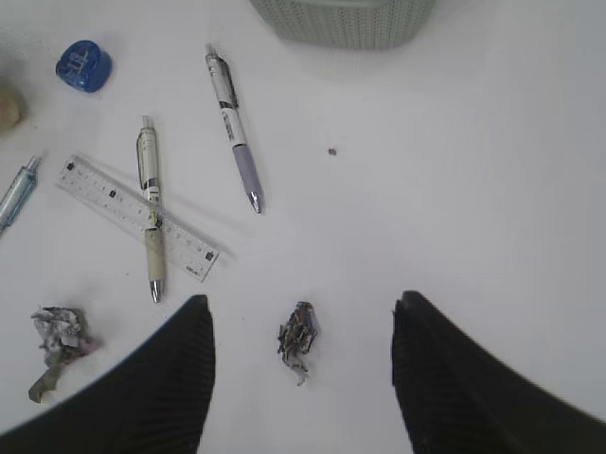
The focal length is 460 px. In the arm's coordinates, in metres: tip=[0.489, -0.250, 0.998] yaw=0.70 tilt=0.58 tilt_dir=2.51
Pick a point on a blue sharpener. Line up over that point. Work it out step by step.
Blue sharpener: at (82, 66)
Going straight down, the gripper lands at: (342, 283)
Gap right in the image ≈ -0.209 m
Gap up in the image ≈ 0.177 m
Image right, in the arm's axes = (cos(yaw), sin(yaw)) = (cos(0.70), sin(0.70)) = (0.765, 0.644)
Image up, in the arm's axes = (-sin(yaw), cos(yaw)) = (-0.644, 0.765)
Move = gap right × image right + gap up × image up = -0.209 × (0.765, 0.644) + 0.177 × (-0.644, 0.765) = (-0.274, 0.001) m
New position = tip + move = (0.489, -0.250) + (-0.274, 0.001) = (0.215, -0.249) m
Distance to move = √((-0.274)² + 0.001²) = 0.274 m
Lined up before the move (within 0.02 m)? 0.274 ≥ 0.02, so no
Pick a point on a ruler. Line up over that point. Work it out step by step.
Ruler: at (190, 251)
Going straight down, the gripper lands at: (342, 283)
Gap right in the image ≈ -0.109 m
Gap up in the image ≈ 0.025 m
Image right, in the arm's axes = (cos(yaw), sin(yaw)) = (cos(0.70), sin(0.70)) = (0.765, 0.644)
Image up, in the arm's axes = (-sin(yaw), cos(yaw)) = (-0.644, 0.765)
Move = gap right × image right + gap up × image up = -0.109 × (0.765, 0.644) + 0.025 × (-0.644, 0.765) = (-0.099, -0.051) m
New position = tip + move = (0.489, -0.250) + (-0.099, -0.051) = (0.390, -0.301) m
Distance to move = √((-0.099)² + (-0.051)²) = 0.111 m
Lined up before the move (within 0.02 m)? 0.111 ≥ 0.02, so no
